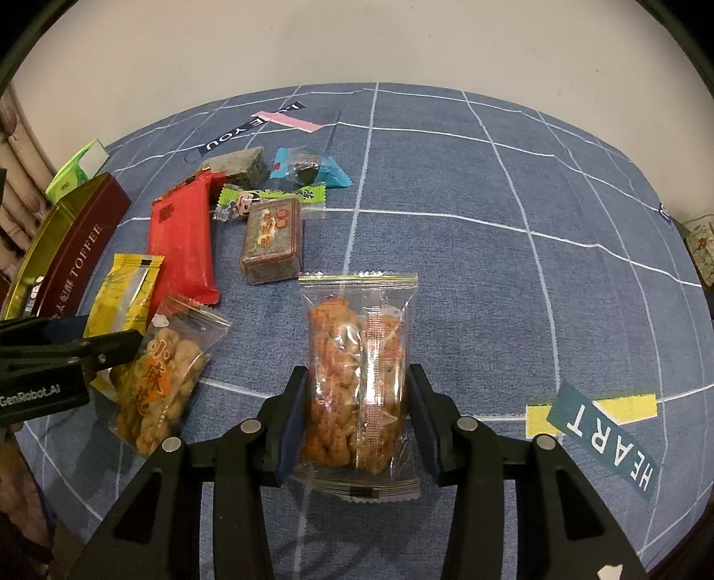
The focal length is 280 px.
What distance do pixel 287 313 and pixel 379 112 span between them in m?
0.253

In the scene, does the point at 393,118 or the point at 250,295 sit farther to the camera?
the point at 393,118

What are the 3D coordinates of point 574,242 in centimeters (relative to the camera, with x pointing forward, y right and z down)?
(16.2, 17.1, -4.8)

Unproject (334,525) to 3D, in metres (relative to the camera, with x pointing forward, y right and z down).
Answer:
(0.094, -0.010, 0.101)

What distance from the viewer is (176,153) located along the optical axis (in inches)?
10.16

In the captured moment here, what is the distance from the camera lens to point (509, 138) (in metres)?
0.231

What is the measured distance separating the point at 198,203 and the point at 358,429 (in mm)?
173

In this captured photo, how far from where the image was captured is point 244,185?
180mm

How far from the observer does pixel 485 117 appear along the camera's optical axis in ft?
0.832

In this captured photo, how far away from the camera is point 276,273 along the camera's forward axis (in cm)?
14.7

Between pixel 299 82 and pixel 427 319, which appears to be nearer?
pixel 427 319

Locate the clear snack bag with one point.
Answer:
(357,375)

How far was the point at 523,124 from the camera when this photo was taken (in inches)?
9.95

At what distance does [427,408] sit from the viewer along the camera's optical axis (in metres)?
0.084

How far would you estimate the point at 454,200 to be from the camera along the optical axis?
0.595 ft

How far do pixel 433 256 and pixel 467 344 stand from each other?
0.056 metres

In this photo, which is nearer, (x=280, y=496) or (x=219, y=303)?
(x=280, y=496)

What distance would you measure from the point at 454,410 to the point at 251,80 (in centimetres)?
50.8
